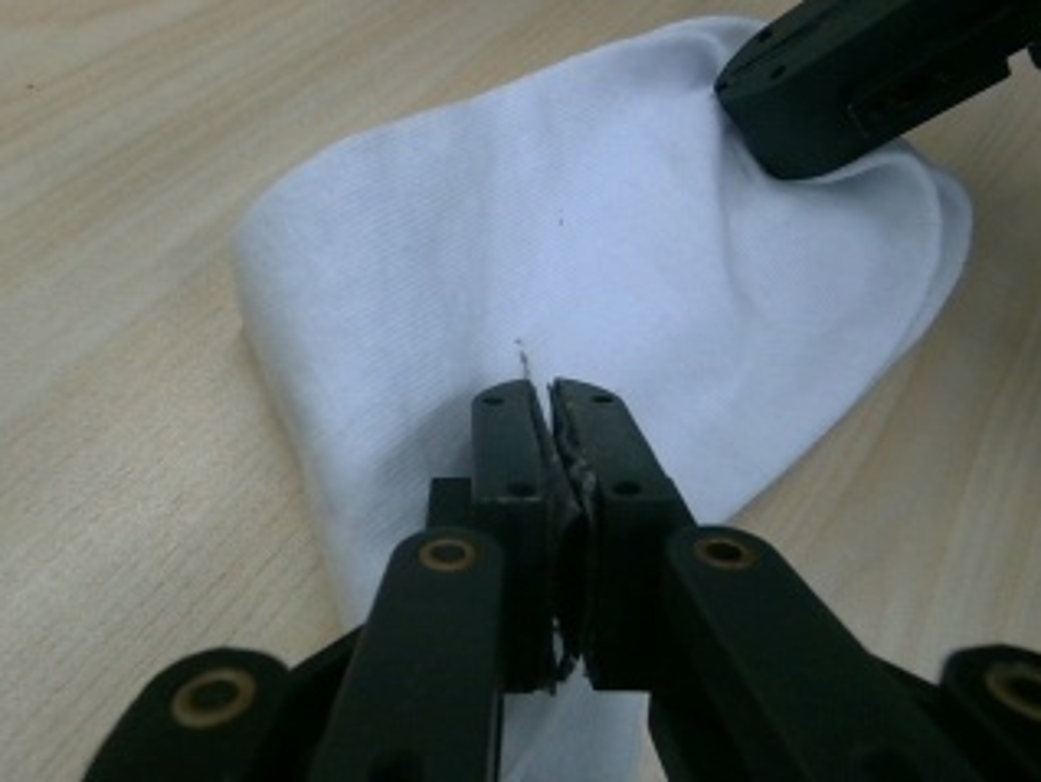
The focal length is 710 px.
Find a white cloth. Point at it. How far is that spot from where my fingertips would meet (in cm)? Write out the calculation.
Where the fingertips would meet: at (545, 436), depth ≈ 11.4 cm
White cloth: at (554, 224), depth ≈ 11.3 cm
Ahead = object depth - fingertip depth = 11.3 - 11.4 = -0.1 cm
Right of the fingertips ≈ 0.2 cm
Down from the fingertips ≈ -3.4 cm
Straight-line distance = sqrt(ahead^2 + right^2 + down^2) = sqrt((-0.1)^2 + 0.2^2 + (-3.4)^2) = 3.4 cm
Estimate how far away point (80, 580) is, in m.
0.102
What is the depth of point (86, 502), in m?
0.106
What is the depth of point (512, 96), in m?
0.110
